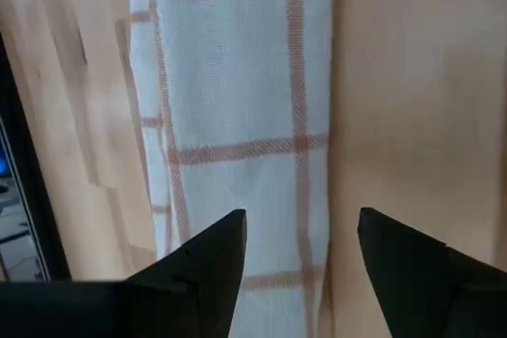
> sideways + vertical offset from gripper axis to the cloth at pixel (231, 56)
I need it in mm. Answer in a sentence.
Move the gripper 33 mm to the left and 58 mm up.
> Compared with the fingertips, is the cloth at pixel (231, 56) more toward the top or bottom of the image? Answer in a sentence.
The cloth at pixel (231, 56) is closer to the top edge than the fingertips.
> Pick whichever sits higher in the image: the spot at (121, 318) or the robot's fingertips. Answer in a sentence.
In the image, the robot's fingertips appear higher than the spot at (121, 318).
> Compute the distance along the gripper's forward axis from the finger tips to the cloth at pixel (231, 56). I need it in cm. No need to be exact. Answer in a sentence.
The cloth at pixel (231, 56) lies ahead of the gripper tips, along the gripper axis, by 6 cm.
